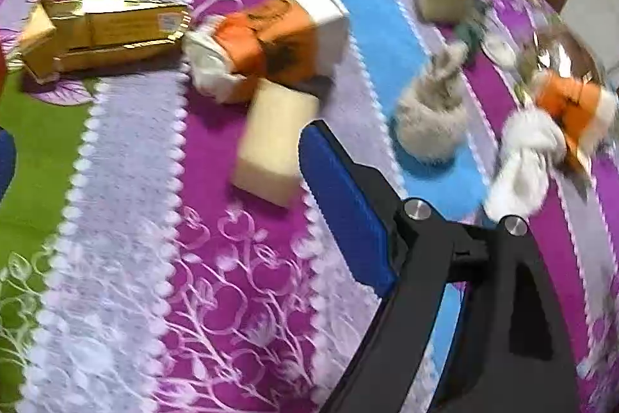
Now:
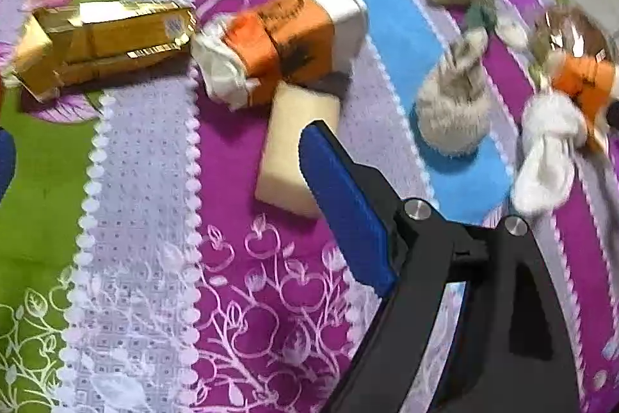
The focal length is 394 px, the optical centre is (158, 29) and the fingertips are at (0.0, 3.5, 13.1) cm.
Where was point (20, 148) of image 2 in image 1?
[20, 144]
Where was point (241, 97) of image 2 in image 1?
[226, 91]
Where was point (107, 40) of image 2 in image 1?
[107, 31]
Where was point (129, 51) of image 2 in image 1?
[126, 43]
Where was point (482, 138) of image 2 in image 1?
[458, 146]
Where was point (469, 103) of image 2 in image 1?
[446, 111]
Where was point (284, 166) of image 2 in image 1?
[262, 156]
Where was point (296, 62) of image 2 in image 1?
[281, 62]
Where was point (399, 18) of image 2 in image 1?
[391, 31]
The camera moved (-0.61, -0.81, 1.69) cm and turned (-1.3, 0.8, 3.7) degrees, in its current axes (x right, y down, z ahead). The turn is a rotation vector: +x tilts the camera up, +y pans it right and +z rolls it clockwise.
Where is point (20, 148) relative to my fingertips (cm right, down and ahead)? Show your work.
Same point in image 1: (20, 144)
Lens distortion: too large to triangulate
Estimated depth ≈ 19.2 cm
Right of the camera ≈ -7.3 cm
Down from the camera ≈ 6.3 cm
Offset = (right, down, depth) − fingertips = (-7.3, 6.3, 19.2) − (0.0, 3.5, 13.1) = (-7.3, 2.8, 6.1) cm
Between the fingers? no
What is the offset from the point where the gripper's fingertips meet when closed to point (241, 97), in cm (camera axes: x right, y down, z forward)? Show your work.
Same point in image 1: (226, 91)
Lens distortion: small
With the camera's turn undone = (226, 91) rotated by (1.3, -0.8, -3.7) degrees = (224, 77)
Disparity in y = 77 − 97 = -20 px
Pixels from centre = 77 − 29 = 48 px
Depth = (focal length × move down − pixels from centre × move ahead) ÷ disparity = (394 × (-0.81) − 48 × 1.69) ÷ (-20) = (-319.14 − 81.12) ÷ (-20) = -400.26 ÷ (-20) = 20.0 cm
Right of the camera ≈ 4.3 cm
Down from the camera ≈ 3.6 cm
Offset = (right, down, depth) − fingertips = (4.3, 3.6, 20.0) − (0.0, 3.5, 13.1) = (4.3, 0.1, 6.9) cm
Between the fingers? no
